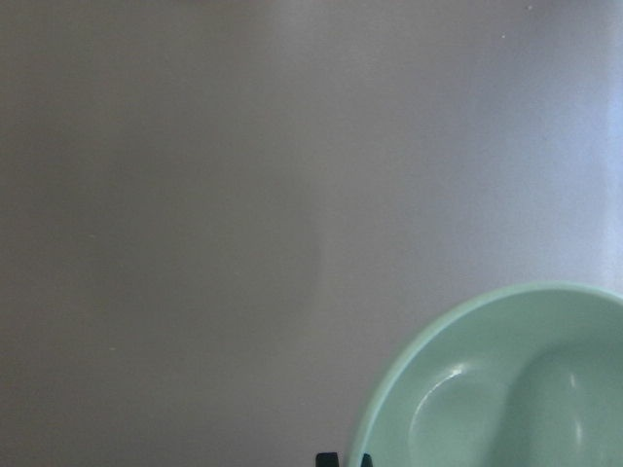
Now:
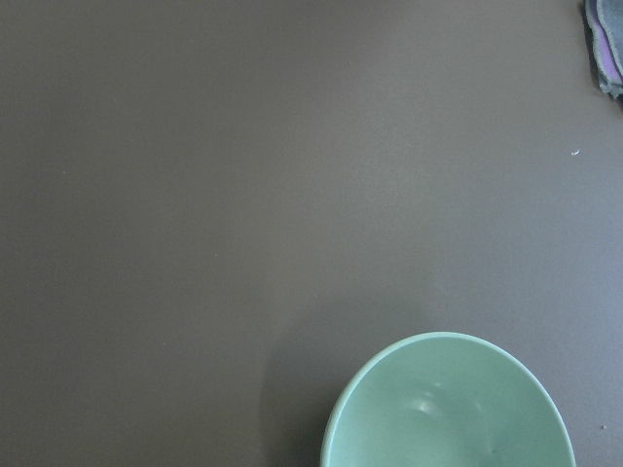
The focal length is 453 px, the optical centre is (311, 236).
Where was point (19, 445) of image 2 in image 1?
out of view
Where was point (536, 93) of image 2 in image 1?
out of view
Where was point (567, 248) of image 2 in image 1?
out of view
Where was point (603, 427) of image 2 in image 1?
out of view
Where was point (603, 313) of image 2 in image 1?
out of view
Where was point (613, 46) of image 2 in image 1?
out of view
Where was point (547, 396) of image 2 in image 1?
out of view
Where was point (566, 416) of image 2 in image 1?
out of view
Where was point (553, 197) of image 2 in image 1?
out of view
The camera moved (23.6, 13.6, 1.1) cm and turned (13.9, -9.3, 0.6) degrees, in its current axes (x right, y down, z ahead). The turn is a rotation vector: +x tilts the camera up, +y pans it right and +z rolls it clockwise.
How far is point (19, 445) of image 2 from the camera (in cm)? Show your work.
Same point in image 1: out of view, so can't triangulate
Depth ≈ 22.7 cm
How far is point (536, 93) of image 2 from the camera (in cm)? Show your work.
Same point in image 1: out of view, so can't triangulate
Depth ≈ 38.4 cm
